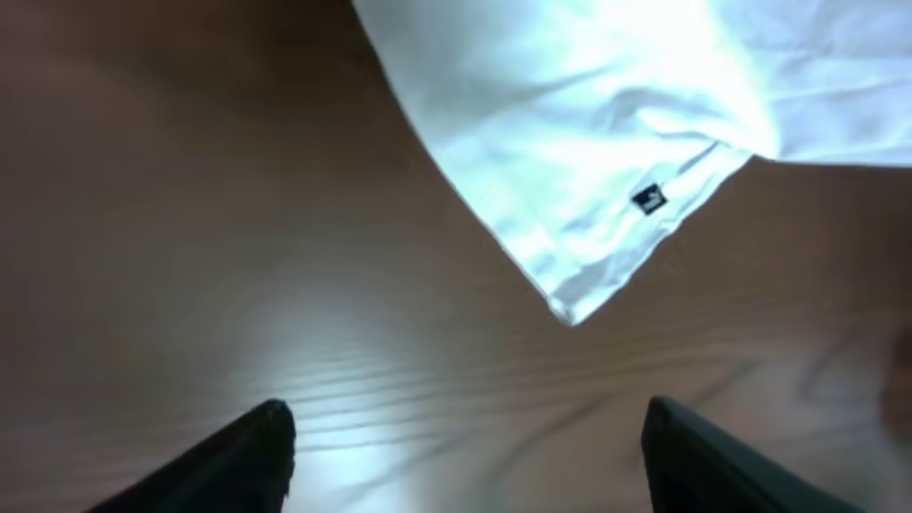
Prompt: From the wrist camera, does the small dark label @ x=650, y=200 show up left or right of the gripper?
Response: Right

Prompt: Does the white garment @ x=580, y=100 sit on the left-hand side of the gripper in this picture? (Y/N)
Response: N

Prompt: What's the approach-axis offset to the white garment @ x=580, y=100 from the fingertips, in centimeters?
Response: 17.2 centimeters

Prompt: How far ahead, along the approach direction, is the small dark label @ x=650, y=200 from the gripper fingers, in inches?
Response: 6.6 inches

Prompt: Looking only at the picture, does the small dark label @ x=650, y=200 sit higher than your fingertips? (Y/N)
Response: Y

